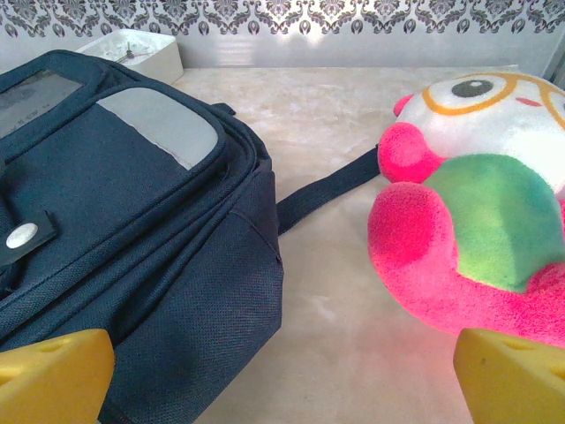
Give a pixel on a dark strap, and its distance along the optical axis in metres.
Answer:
(322, 194), 0.258 metres

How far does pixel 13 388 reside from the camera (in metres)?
0.063

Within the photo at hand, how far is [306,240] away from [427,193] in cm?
10.1

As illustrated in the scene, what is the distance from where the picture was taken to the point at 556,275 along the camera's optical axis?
0.145 m

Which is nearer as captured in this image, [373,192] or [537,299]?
[537,299]

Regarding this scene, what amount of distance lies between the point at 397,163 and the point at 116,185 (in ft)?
0.503

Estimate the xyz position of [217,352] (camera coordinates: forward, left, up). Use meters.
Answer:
(0.132, 0.025, -0.052)

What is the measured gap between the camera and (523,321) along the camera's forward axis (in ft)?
0.477

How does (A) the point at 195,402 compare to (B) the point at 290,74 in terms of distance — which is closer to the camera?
(A) the point at 195,402

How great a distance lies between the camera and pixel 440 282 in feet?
0.490

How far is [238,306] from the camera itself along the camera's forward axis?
0.459ft

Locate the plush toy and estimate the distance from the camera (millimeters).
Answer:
(476, 230), 147 millimeters

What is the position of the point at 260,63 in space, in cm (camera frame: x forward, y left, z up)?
(43.0, 2.7, 19.0)

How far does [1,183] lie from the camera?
0.194 m

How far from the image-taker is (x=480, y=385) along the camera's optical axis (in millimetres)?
83

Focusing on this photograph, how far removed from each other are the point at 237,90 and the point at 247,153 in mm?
218

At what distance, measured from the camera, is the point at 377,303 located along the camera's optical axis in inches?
7.71

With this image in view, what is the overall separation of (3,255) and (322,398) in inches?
6.31

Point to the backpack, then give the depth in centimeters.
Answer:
[131, 221], 15.2 centimeters

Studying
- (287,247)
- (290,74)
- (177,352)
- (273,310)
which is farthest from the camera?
(290,74)
